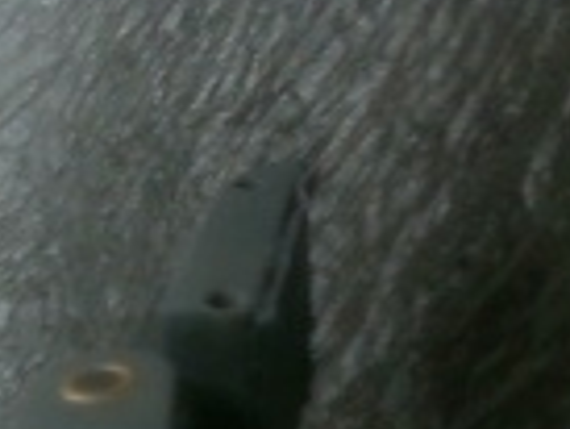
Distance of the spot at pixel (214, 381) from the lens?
3.0 inches from the camera.
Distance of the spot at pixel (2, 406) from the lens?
7.8 inches from the camera.
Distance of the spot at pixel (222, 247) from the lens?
3.4 inches from the camera.
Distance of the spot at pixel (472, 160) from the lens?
4.4 inches from the camera.
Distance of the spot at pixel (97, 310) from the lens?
7.2 inches from the camera.
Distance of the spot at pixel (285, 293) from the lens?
3.2 inches from the camera.
